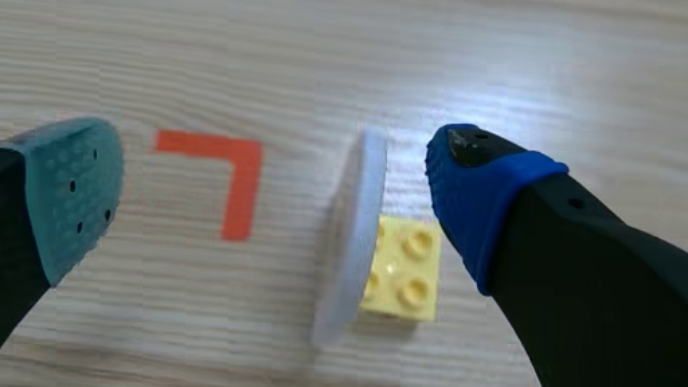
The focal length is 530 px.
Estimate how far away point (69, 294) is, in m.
0.183
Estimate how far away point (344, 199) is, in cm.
20.3
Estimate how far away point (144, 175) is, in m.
0.201
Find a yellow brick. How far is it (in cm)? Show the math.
Location: (402, 270)
Opposite edges: (396, 316), (416, 219)
Apparent size = sqrt((416 - 396)^2 + (316 - 219)^2) = 99 px
True size: about 3.3 cm
Depth = focal length * true size / apparent size = 530 * 3.3 / 99 = 17.7 cm
